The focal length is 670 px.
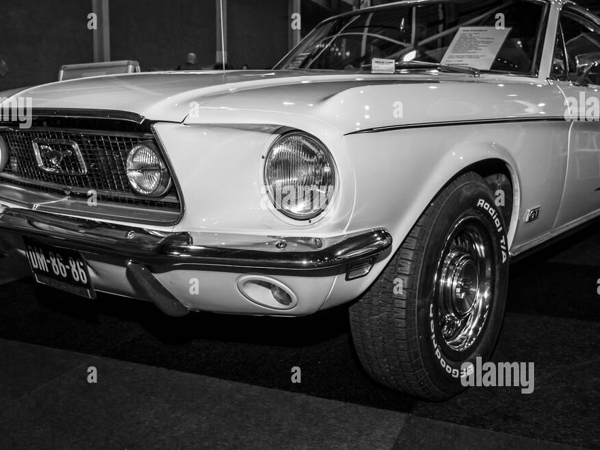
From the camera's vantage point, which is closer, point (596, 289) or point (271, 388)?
point (271, 388)

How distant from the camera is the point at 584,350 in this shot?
2542 millimetres

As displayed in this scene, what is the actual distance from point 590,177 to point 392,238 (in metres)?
1.67

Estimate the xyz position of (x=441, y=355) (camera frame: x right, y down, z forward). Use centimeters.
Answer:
(43, 39, 203)

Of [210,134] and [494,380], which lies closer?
[210,134]

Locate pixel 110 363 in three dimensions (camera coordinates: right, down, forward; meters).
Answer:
(-0.69, 0.50, 2.44)

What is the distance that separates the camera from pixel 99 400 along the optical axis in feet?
6.98

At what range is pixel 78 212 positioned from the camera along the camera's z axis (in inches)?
77.6

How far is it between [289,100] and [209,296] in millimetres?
553

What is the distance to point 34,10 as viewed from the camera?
10.1 meters

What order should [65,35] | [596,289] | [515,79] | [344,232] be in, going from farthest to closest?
1. [65,35]
2. [596,289]
3. [515,79]
4. [344,232]

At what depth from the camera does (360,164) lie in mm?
1639

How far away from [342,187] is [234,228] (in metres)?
0.29

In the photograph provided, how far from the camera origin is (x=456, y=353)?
2144mm

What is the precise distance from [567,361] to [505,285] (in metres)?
0.39

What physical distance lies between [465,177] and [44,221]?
1.28 meters

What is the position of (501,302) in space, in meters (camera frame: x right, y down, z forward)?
(0.70, 0.27, 2.34)

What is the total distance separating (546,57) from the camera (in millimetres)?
2800

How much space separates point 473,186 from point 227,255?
0.85 meters

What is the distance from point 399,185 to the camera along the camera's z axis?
1758mm

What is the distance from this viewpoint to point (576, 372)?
233cm

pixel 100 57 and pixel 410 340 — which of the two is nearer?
pixel 410 340

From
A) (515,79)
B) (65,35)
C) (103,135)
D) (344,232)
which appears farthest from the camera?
(65,35)
